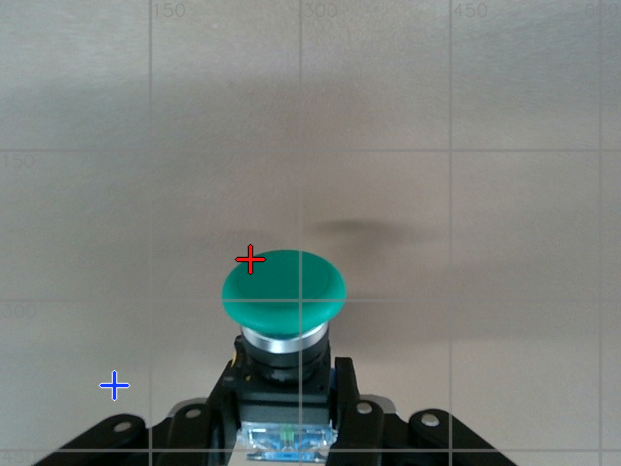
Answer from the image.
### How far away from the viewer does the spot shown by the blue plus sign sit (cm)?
22 centimeters

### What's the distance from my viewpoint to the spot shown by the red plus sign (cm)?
13 centimeters

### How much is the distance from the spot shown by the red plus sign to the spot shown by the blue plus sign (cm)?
15 centimeters

